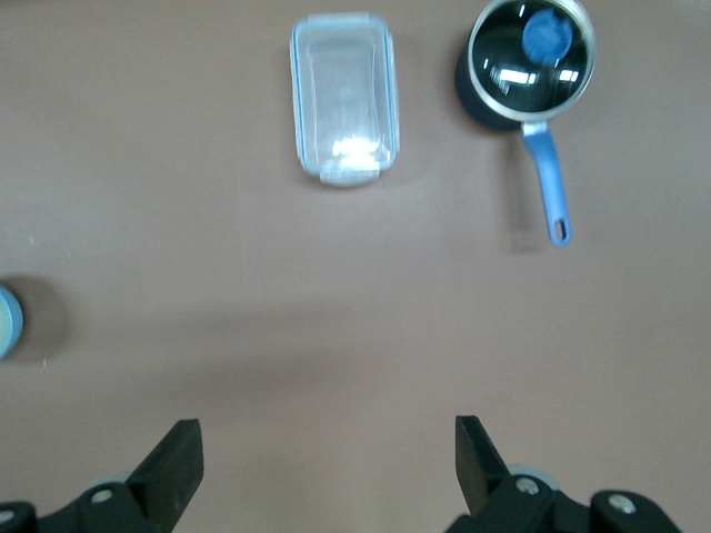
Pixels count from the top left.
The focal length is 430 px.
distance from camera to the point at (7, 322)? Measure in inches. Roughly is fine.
23 inches
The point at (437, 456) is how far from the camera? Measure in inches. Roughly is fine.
27 inches
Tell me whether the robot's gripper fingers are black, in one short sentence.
Yes, the gripper fingers are black.
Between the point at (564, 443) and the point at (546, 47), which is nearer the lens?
the point at (546, 47)
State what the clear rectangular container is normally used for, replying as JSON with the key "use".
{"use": "storing food"}
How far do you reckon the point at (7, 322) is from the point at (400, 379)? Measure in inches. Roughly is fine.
22 inches
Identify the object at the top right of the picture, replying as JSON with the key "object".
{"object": "saucepan with a lid"}
